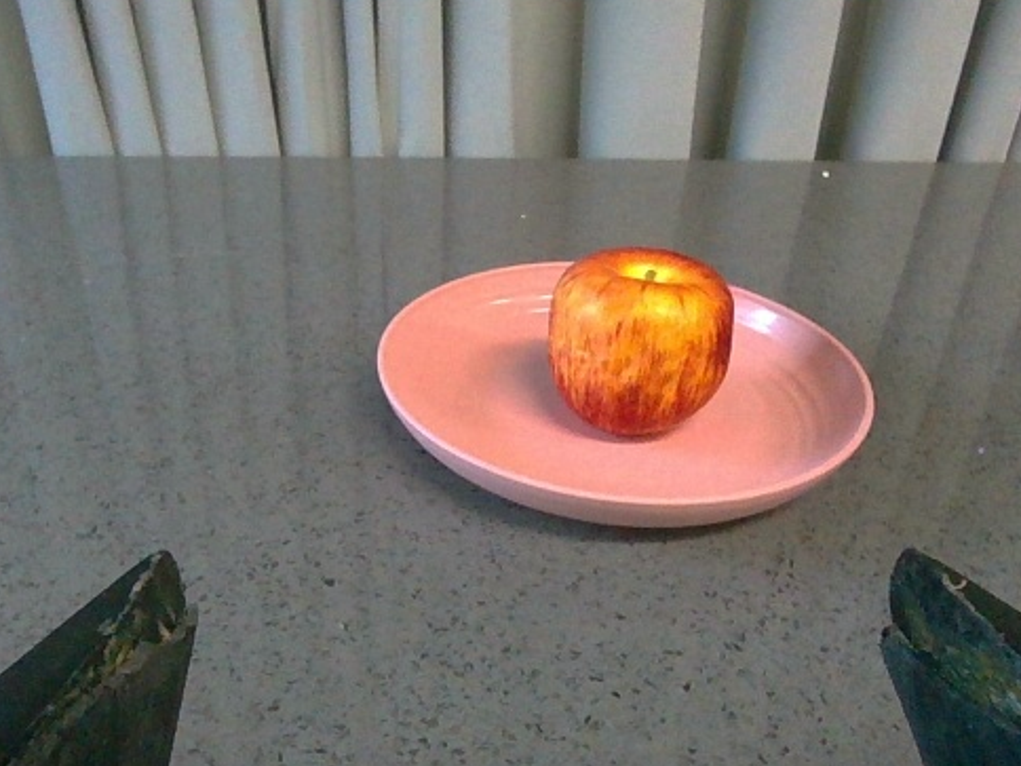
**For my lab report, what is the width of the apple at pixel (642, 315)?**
66 mm wide.

